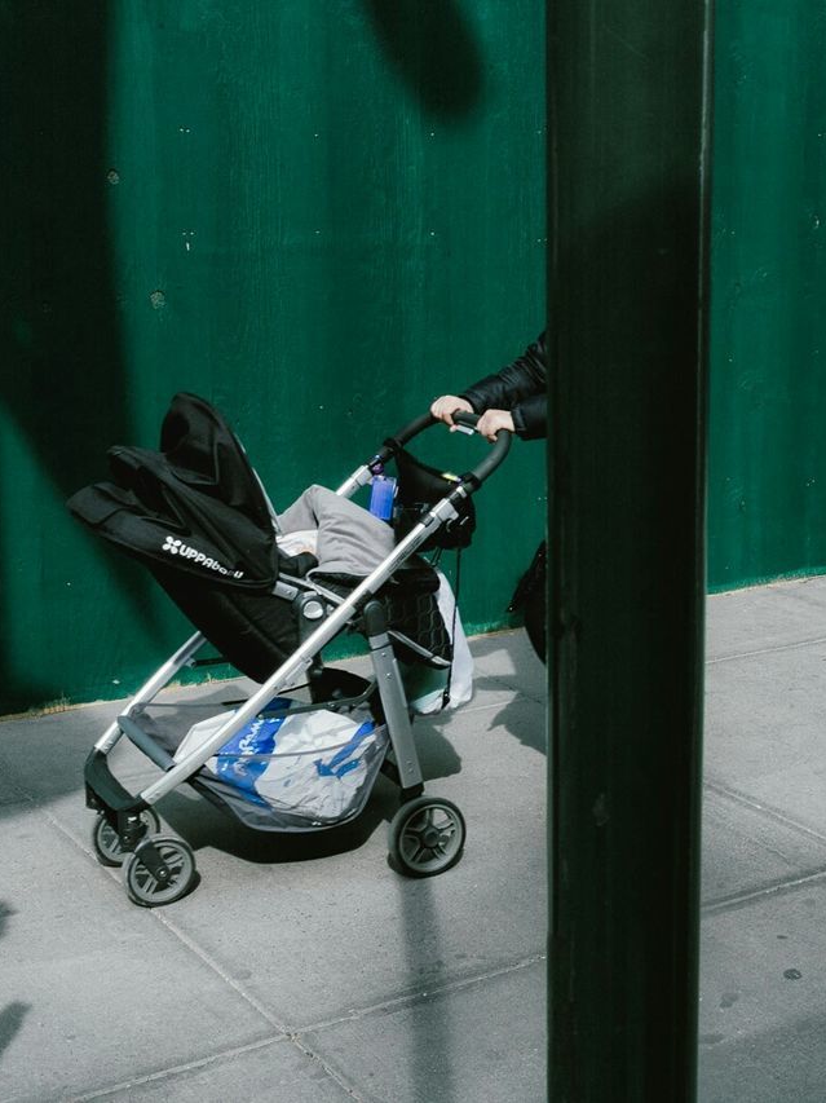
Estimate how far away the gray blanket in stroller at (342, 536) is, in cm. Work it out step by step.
Endpoints: (286, 508), (382, 564)
Physical span ≈ 29.9 cm
Apparent span = √((382 - 286)² + (564 - 508)²) = 111 px
Focal length ≈ 1850 px
Depth = focal length · physical span / apparent span = 1850 · 29.9 / 111 = 498.3 cm
